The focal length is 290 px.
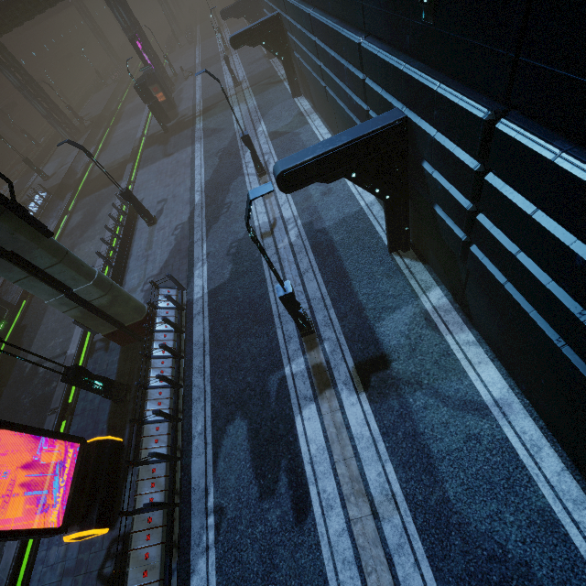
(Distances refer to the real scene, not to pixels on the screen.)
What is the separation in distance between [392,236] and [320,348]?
4.76 metres

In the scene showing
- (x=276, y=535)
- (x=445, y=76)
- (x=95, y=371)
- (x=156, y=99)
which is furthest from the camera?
(x=156, y=99)

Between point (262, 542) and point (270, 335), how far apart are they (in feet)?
19.2

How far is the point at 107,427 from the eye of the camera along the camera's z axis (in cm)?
1085

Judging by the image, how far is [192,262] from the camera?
48.8 feet

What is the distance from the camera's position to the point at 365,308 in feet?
33.4

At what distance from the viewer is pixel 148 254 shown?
16.6 meters

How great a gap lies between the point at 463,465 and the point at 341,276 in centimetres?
677

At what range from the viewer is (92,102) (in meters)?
48.5

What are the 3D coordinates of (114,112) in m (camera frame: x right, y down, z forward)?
(-25.60, -26.00, 42.12)

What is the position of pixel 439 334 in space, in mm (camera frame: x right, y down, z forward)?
(4447, 1261, 8867)

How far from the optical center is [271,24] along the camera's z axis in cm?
1892

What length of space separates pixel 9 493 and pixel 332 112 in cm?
2276

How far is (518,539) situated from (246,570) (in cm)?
612

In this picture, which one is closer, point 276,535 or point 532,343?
point 532,343

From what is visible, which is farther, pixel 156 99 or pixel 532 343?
pixel 156 99

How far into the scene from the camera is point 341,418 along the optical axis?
8.39m

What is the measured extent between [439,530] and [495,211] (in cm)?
685

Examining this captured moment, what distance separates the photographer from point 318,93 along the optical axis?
57.7 feet

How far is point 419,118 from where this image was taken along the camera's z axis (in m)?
6.89

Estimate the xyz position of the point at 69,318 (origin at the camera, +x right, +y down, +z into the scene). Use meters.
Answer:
(-13.37, 1.50, 17.50)

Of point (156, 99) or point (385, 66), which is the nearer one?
point (385, 66)

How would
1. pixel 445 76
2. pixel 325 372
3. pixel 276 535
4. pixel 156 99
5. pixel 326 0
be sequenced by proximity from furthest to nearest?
pixel 156 99 > pixel 326 0 > pixel 325 372 > pixel 276 535 > pixel 445 76
